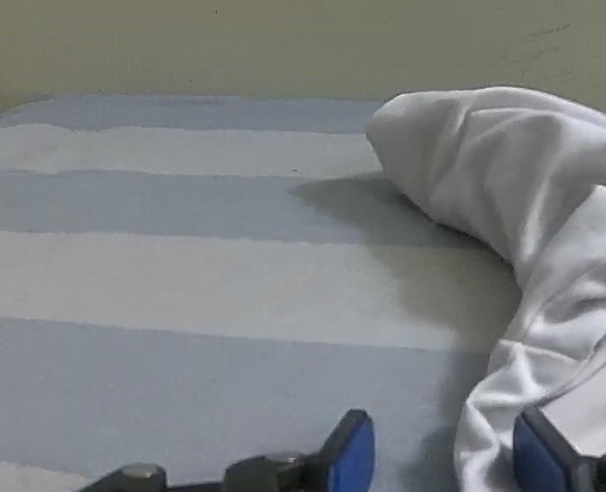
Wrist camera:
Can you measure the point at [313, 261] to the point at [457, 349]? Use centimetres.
6.9 cm
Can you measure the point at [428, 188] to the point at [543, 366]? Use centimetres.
10.9 cm
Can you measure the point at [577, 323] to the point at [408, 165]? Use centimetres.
11.4 cm
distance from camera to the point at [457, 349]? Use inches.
7.6 in
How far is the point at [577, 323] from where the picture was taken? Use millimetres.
166 mm
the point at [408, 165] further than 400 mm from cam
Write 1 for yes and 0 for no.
0
